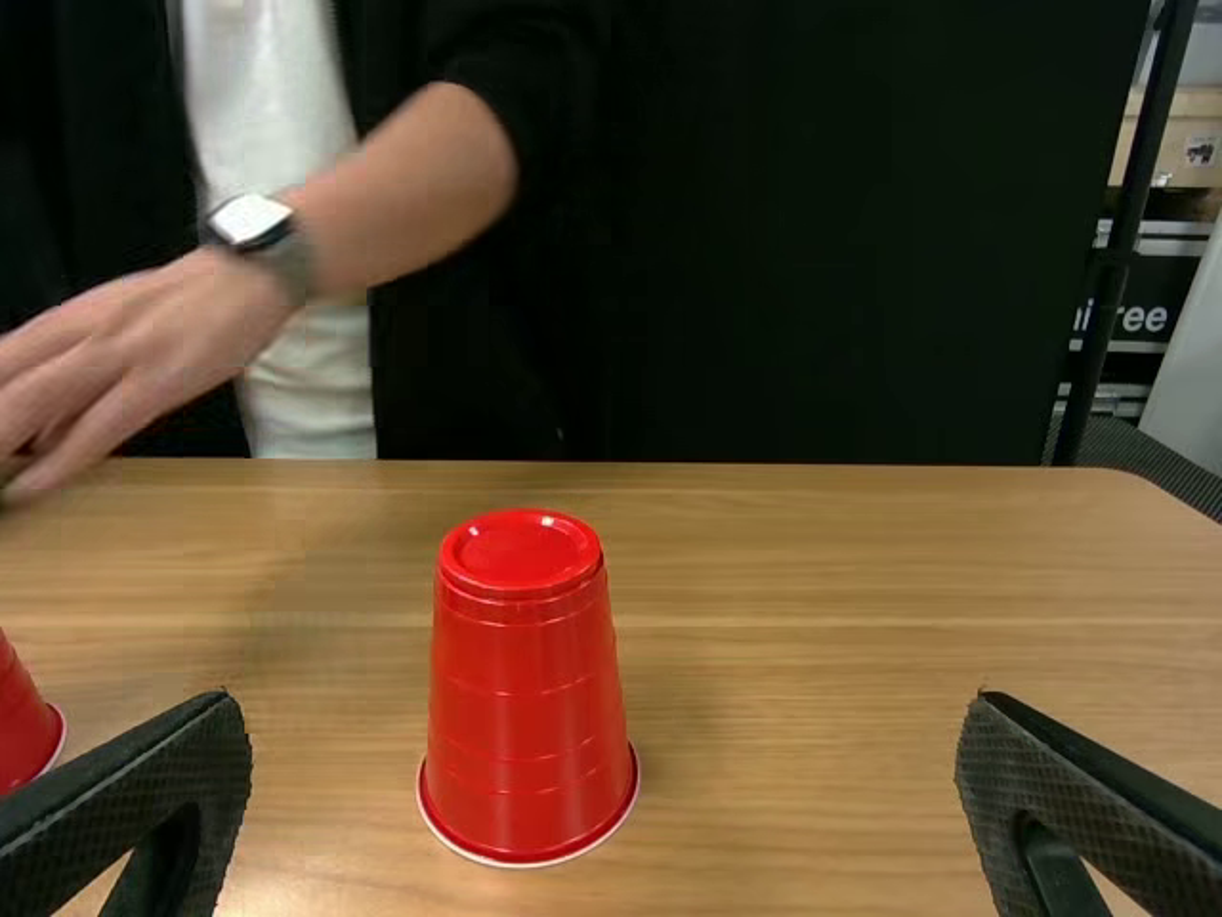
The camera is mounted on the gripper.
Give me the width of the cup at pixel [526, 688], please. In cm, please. 7.5
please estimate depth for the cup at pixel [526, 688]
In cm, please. 26.8
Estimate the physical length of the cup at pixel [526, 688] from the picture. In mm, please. 140
